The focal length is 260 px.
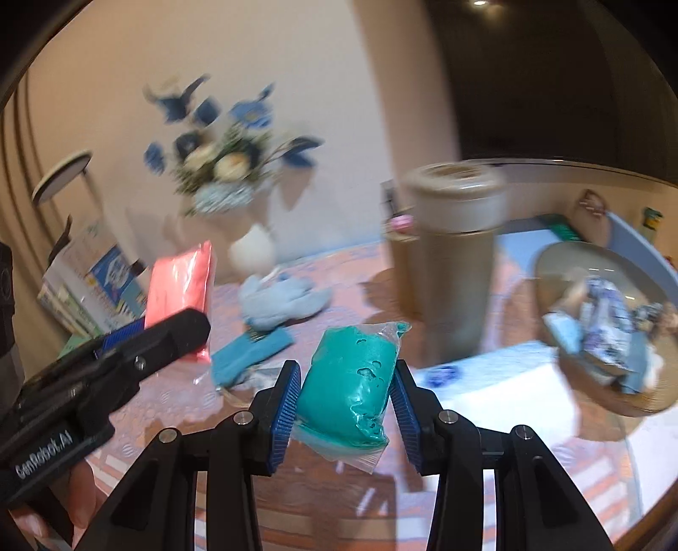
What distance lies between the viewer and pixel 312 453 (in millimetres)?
229

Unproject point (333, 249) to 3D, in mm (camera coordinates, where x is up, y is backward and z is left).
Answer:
(106, -537, 17)

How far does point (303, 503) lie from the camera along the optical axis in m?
0.189

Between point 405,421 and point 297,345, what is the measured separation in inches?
10.86

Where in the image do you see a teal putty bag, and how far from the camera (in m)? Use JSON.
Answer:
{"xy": [349, 388], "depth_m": 0.095}

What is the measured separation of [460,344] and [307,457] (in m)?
0.184

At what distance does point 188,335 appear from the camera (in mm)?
98

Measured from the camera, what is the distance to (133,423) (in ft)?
0.955

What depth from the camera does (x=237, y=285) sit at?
50.9 centimetres

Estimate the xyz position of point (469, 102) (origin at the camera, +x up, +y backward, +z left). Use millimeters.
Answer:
(273, -252, -177)

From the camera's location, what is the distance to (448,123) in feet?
1.158

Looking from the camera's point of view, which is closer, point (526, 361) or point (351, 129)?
point (526, 361)

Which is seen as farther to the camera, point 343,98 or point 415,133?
point 415,133

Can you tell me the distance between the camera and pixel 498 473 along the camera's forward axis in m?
0.061

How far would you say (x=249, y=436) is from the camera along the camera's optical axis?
0.234ft

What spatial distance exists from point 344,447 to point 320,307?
0.287 m

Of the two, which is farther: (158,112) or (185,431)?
(158,112)

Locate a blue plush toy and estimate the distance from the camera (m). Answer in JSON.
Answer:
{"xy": [279, 299], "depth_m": 0.367}
